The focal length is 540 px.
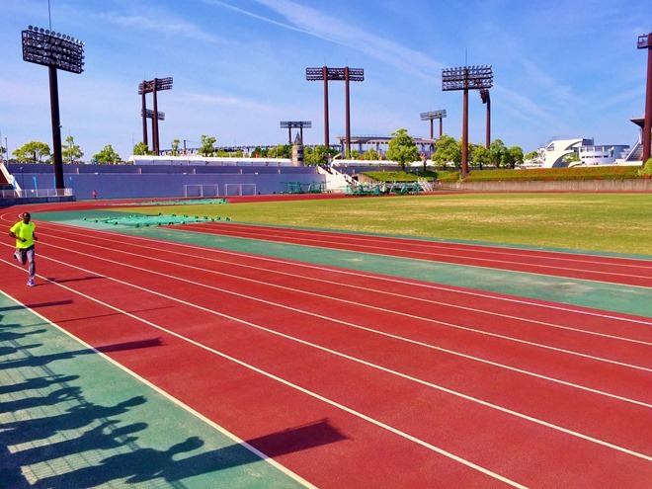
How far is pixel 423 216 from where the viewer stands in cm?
2977

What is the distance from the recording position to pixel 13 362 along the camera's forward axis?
7012 mm

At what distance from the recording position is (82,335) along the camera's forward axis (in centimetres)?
822

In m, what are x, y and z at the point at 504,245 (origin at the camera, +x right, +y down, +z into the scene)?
(5.75, 0.03, 17.28)

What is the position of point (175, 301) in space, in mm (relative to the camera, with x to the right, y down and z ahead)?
(-2910, 1107, 10352)

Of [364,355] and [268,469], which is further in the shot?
[364,355]

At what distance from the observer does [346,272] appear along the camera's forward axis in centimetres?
1331

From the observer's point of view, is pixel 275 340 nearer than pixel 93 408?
No

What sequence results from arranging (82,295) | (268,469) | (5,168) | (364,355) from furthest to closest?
(5,168)
(82,295)
(364,355)
(268,469)

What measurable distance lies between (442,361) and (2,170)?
59.5m

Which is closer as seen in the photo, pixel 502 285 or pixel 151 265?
pixel 502 285

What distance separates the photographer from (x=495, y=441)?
4.82 metres

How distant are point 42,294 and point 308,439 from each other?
848 cm

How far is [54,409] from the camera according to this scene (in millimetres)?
5570

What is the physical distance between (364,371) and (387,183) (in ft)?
220

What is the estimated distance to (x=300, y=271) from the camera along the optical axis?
13.5 m

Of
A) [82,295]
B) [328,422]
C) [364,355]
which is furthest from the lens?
[82,295]

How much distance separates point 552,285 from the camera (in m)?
11.4

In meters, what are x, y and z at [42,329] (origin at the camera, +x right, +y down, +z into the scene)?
(-4.51, 1.35, 8.55)

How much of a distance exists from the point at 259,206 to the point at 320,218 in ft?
45.8

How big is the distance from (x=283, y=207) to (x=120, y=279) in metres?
28.9

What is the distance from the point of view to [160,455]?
4.58 meters

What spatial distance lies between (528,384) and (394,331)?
2480 mm
